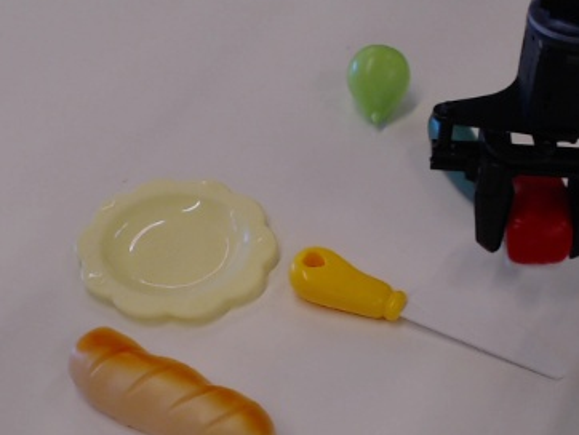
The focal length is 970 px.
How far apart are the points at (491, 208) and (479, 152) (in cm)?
2.8
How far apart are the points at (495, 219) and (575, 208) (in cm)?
4.0
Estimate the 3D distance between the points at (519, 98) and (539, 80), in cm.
3.3
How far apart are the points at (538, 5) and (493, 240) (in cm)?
10.7
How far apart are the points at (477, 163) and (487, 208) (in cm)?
2.3
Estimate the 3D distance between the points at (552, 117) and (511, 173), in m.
0.032
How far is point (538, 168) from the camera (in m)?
0.425
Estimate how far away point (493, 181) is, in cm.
42.1
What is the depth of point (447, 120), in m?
0.413
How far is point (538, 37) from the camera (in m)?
0.377
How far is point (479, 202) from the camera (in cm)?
43.0
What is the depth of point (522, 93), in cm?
42.1
